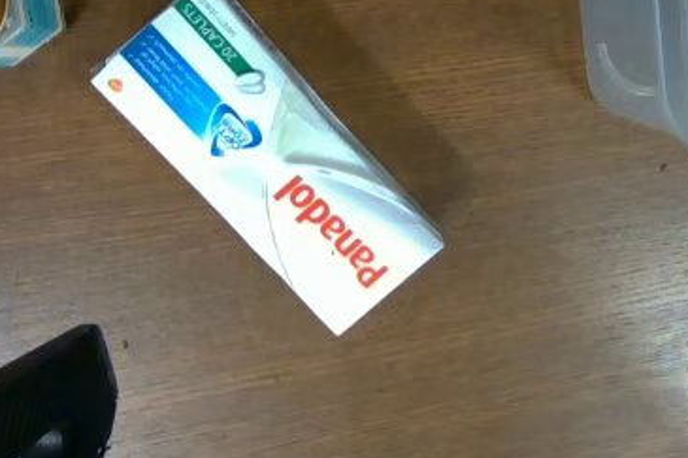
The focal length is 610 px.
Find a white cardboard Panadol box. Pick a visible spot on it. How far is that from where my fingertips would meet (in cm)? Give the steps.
Where the fingertips would meet: at (409, 356), depth: about 9.5 cm
White cardboard Panadol box: at (210, 91), depth: about 19.7 cm
Forward = object depth - fingertip depth = 19.7 - 9.5 = 10.2 cm
Right of the fingertips: about -6.5 cm
Down from the fingertips: about -4.9 cm
Straight-line distance = sqrt(forward^2 + right^2 + down^2) = sqrt(10.2^2 + (-6.5)^2 + (-4.9)^2) = 13.0 cm
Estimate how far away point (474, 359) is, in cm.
25.2
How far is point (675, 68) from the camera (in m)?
0.152
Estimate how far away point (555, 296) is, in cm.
25.2
